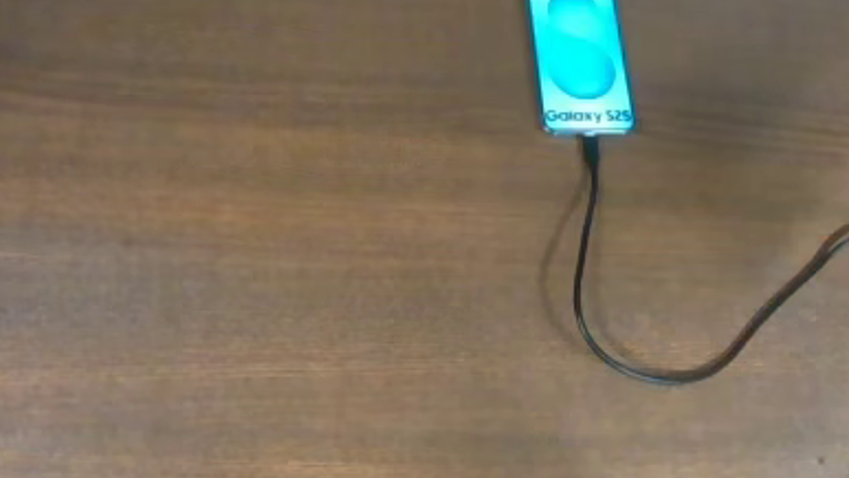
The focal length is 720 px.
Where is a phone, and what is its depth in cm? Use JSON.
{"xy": [583, 82], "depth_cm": 52.5}
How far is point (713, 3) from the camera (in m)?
0.577
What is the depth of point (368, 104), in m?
0.497
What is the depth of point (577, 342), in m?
0.473
